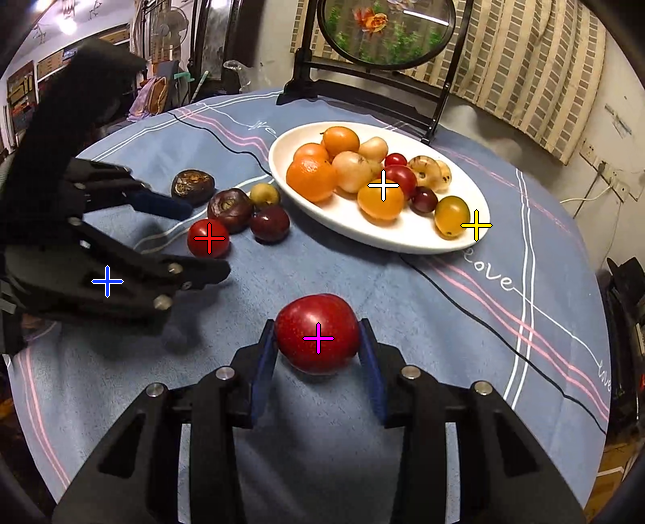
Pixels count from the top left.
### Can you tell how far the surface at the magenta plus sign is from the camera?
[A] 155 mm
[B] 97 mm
B

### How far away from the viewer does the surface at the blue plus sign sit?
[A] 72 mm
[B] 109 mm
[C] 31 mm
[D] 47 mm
A

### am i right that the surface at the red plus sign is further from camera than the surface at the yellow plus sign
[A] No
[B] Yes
A

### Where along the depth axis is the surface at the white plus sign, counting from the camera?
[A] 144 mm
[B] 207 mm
B

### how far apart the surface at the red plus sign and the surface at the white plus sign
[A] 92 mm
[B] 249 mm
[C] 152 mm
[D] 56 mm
C

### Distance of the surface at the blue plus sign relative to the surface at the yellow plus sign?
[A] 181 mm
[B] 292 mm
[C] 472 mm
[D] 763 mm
B

